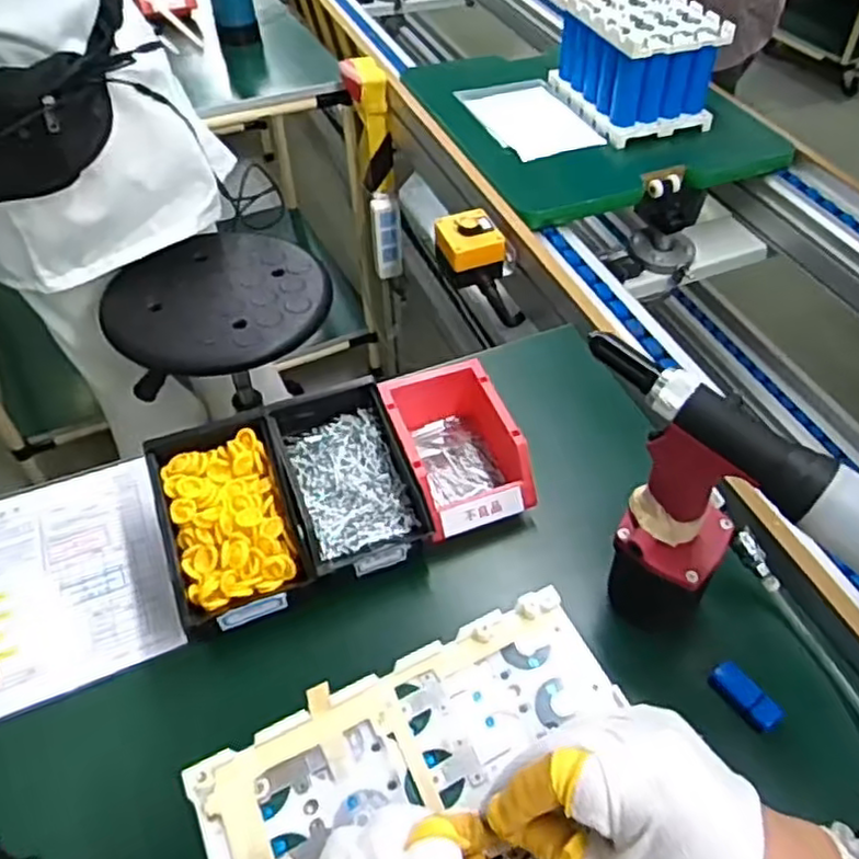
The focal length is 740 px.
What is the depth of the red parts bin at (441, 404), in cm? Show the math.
Endpoints: (433, 368), (490, 524)
True size ≈ 16.1 cm
Apparent size = √((490 − 433)² + (524 − 368)²) = 166 px
Distance from the camera = focal length × true size ÷ apparent size = 740 × 16.1 ÷ 166 = 71.8 cm
